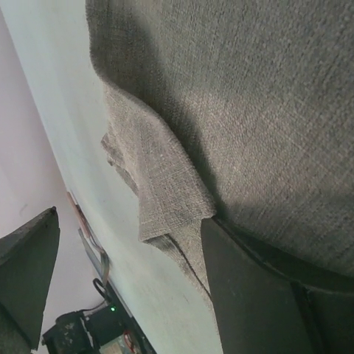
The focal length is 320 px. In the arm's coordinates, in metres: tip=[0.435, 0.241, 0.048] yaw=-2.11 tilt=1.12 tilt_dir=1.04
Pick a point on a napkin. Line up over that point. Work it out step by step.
Napkin: at (164, 184)
Where the gripper would land: (170, 196)
Offset right in the picture ≈ -0.007 m
Offset up in the picture ≈ 0.003 m
Picture right, in the arm's axes = (cos(yaw), sin(yaw)) = (cos(-2.11), sin(-2.11)) = (-0.513, -0.858)
Picture up, in the arm's axes = (-sin(yaw), cos(yaw)) = (0.858, -0.513)
Move = offset right · picture right + offset up · picture up = -0.007 · (-0.513, -0.858) + 0.003 · (0.858, -0.513) = (0.006, 0.004) m
New position = tip + move = (0.435, 0.241) + (0.006, 0.004) = (0.441, 0.245) m
Distance to move = √(0.006² + 0.004²) = 0.007 m
Lined up before moving (within 0.02 m)? 0.007 < 0.02, so yes
